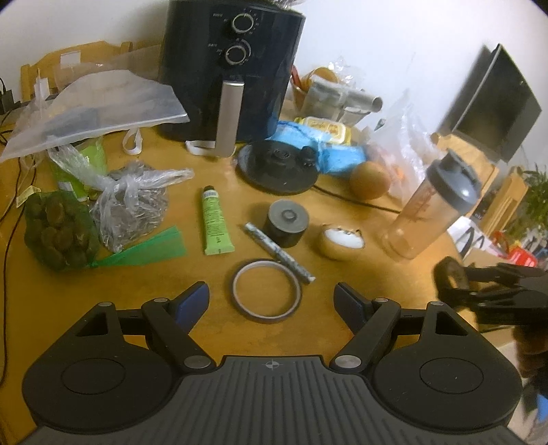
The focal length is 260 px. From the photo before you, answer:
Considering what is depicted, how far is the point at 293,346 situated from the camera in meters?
0.268

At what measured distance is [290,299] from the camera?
0.297m

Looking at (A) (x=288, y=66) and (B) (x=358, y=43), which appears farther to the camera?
(B) (x=358, y=43)

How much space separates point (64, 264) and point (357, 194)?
18.37 inches

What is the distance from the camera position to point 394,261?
384mm

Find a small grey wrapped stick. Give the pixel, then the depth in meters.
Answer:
(278, 253), 0.321 meters

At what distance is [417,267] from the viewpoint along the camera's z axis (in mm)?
394

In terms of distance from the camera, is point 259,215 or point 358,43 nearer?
point 259,215

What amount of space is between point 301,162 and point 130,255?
1.067ft

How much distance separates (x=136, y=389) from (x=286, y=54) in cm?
43.0

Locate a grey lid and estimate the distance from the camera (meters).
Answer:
(455,183), 0.265 meters

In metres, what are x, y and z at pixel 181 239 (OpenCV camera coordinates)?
(-0.117, 0.010, 0.298)

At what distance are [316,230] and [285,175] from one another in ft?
0.363

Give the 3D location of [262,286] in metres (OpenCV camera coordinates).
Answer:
(-0.018, 0.066, 0.297)

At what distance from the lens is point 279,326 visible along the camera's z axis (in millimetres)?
279

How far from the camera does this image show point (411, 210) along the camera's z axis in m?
0.342

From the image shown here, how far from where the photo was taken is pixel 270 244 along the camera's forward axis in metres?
0.324

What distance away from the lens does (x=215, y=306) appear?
0.867 ft

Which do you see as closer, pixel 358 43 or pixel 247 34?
pixel 247 34
